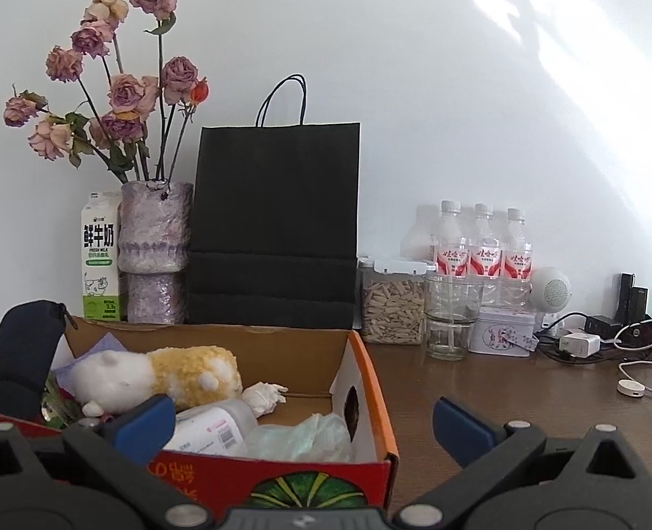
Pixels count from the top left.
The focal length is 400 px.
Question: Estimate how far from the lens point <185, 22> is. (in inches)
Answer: 26.7 inches

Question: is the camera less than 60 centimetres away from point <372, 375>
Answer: Yep

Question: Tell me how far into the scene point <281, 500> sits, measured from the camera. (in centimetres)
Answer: 15.4 centimetres

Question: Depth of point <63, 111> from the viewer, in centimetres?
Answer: 70.4 centimetres

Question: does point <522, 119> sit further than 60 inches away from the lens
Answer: Nope

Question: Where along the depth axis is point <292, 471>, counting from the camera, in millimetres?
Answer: 152 millimetres

